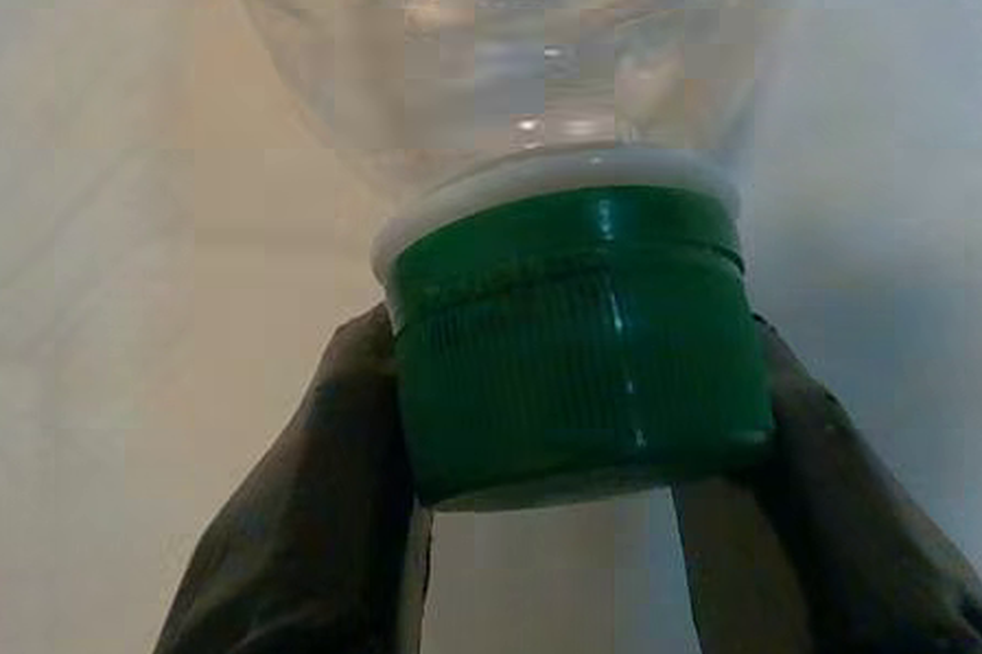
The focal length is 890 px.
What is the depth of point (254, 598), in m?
0.060
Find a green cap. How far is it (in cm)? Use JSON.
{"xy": [578, 351], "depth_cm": 6.5}
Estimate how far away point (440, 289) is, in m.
0.070
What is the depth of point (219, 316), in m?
0.152
